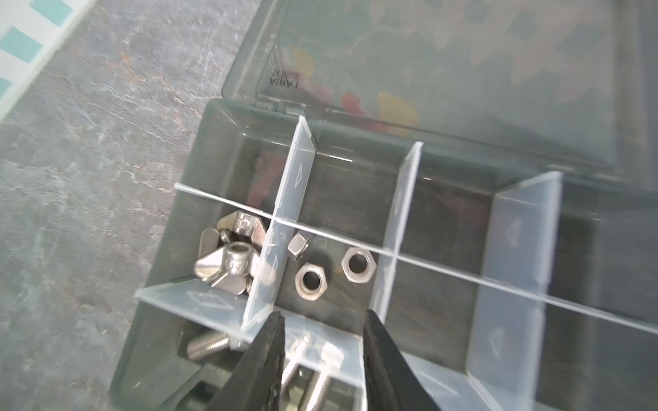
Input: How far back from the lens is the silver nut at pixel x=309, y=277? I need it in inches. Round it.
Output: 7
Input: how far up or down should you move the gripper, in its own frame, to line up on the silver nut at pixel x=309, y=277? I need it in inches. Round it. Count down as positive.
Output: 2
